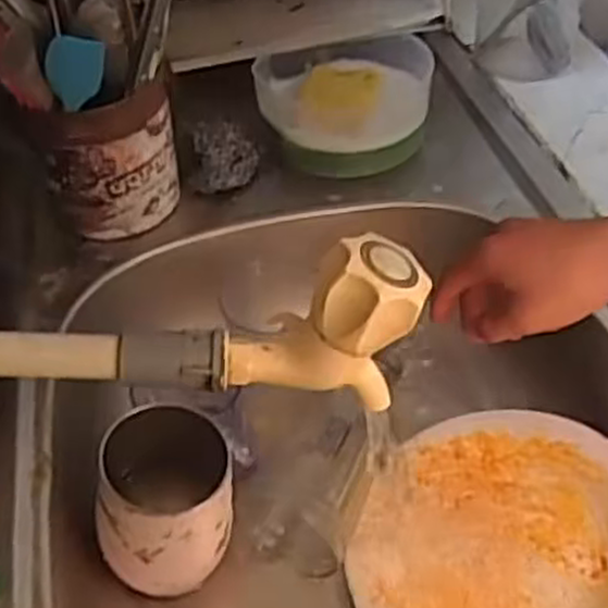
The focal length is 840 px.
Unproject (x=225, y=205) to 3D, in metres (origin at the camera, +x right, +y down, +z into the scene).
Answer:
(-0.067, -0.085, 0.700)

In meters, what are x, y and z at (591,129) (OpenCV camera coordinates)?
(0.245, -0.152, 0.737)

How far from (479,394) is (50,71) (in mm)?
395

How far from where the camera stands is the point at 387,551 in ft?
1.899

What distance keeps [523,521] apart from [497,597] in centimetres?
5.6

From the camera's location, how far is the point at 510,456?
23.96 inches

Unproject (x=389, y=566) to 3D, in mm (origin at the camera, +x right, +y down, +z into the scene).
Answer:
(54, 169, 572)

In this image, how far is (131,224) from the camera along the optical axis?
666 mm

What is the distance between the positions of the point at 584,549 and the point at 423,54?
41.6 centimetres

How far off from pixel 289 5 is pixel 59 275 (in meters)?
0.419

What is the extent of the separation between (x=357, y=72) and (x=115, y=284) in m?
0.298

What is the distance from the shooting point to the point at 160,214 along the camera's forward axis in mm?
682

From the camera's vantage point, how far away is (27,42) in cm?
55.1

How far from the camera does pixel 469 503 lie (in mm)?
598

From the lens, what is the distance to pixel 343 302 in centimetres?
38.5

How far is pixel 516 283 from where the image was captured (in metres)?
0.527

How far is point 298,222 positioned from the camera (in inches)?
27.19
